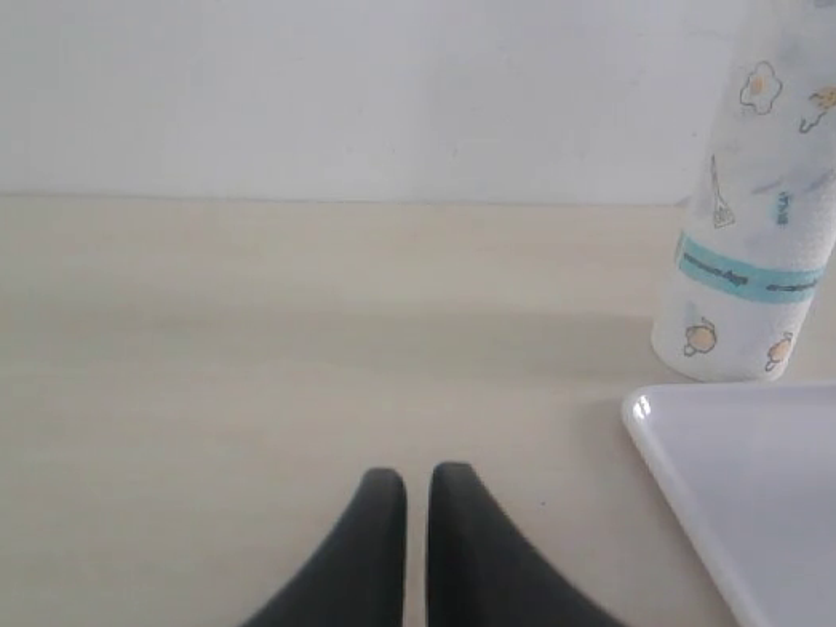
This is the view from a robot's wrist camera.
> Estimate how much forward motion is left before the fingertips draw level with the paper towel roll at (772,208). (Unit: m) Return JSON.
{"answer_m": 0.316}
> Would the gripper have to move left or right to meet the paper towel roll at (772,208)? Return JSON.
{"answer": "right"}
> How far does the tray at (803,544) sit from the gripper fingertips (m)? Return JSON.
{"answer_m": 0.295}
